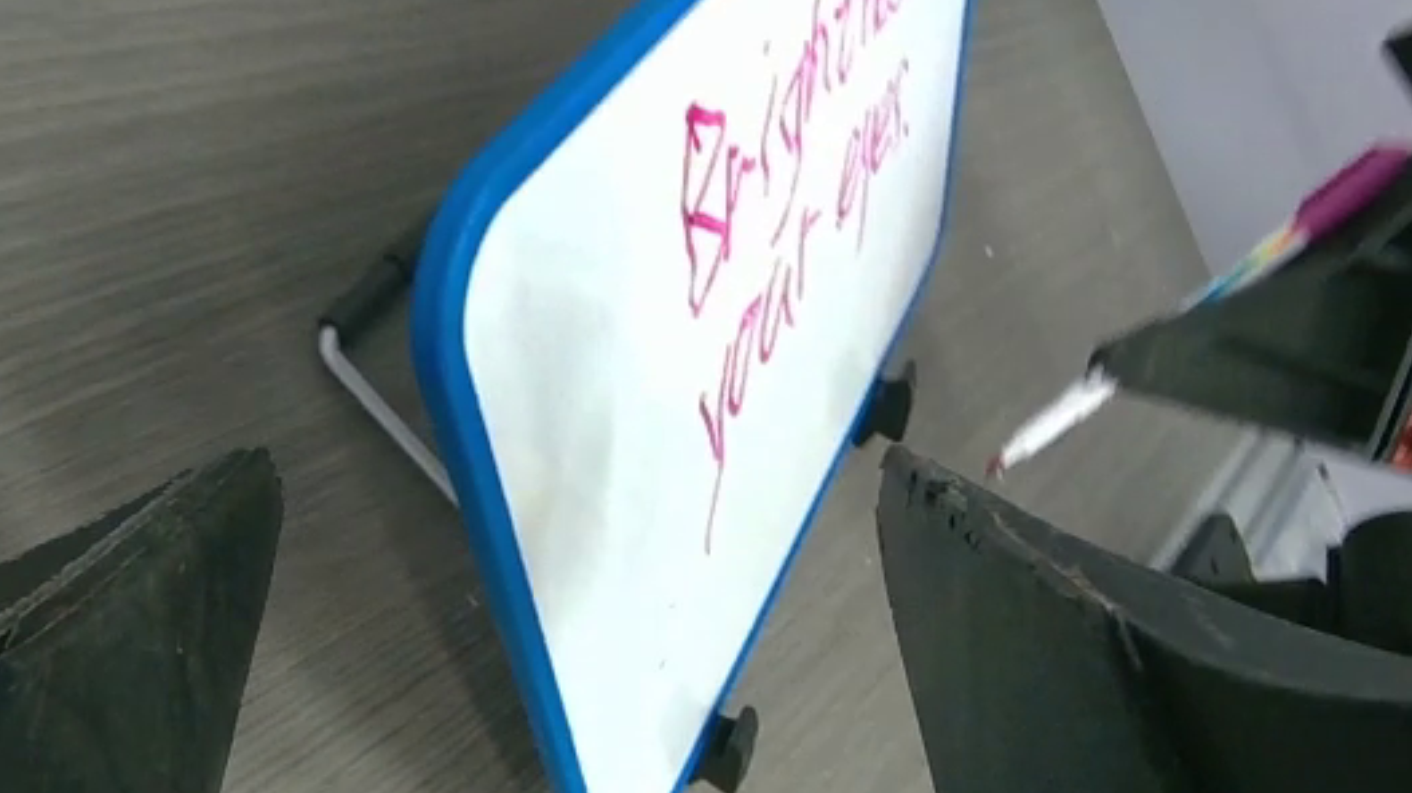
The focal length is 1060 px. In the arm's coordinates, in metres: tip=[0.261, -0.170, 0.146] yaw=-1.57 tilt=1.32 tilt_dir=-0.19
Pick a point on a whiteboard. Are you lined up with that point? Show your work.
Whiteboard: pixel (665, 287)
Going straight down, the gripper lands at: (506, 498)
Gap right in the image ≈ 0.032 m
Gap up in the image ≈ 0.044 m
Image right, in the arm's axes = (cos(yaw), sin(yaw)) = (cos(-1.57), sin(-1.57)) = (0.001, -1.000)
Image up, in the arm's axes = (-sin(yaw), cos(yaw)) = (1.000, 0.001)
Move = gap right · image right + gap up · image up = 0.032 · (0.001, -1.000) + 0.044 · (1.000, 0.001) = (0.044, -0.032) m
Goal = tip + move = (0.261, -0.170) + (0.044, -0.032) = (0.305, -0.202) m
Length of the move = √(0.044² + (-0.032)²) = 0.054 m
Lined up (within 0.02 m)? 0.054 ≥ 0.02, so no
